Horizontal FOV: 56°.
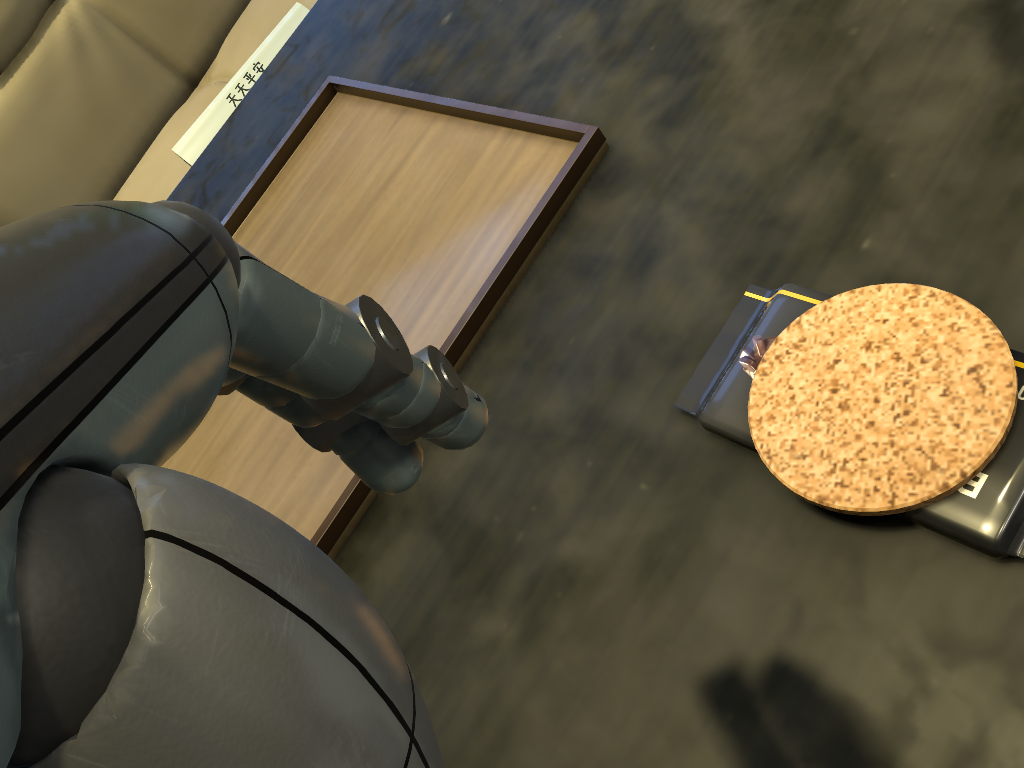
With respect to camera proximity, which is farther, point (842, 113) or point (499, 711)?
point (842, 113)

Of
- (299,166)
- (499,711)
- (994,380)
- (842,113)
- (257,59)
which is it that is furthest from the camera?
(257,59)

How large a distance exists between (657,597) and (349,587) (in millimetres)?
319

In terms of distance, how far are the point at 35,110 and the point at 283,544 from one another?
1.552 meters

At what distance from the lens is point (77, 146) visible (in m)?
1.466

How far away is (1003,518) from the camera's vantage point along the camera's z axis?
0.336 meters

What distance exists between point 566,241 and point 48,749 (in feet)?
1.532

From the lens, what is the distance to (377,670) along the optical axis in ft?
0.320

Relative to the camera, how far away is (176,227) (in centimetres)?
12.7

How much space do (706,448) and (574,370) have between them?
0.288ft

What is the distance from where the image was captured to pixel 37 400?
8.7 cm

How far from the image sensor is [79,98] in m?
1.459

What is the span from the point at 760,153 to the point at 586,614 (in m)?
0.245

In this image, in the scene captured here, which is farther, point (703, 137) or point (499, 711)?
point (703, 137)

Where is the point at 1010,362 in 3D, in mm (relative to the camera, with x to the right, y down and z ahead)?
(182, -8, 354)

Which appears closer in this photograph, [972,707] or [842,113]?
[972,707]

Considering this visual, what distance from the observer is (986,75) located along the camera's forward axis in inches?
17.39

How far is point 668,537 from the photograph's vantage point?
41.3cm

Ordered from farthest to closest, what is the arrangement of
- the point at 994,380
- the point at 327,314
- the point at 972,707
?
the point at 994,380
the point at 972,707
the point at 327,314

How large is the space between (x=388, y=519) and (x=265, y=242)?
0.265 m

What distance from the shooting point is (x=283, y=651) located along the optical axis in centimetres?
8.8

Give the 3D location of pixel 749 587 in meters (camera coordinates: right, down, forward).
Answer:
(0.094, 0.081, 0.385)

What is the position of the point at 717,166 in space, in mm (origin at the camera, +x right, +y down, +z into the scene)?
(106, -112, 500)
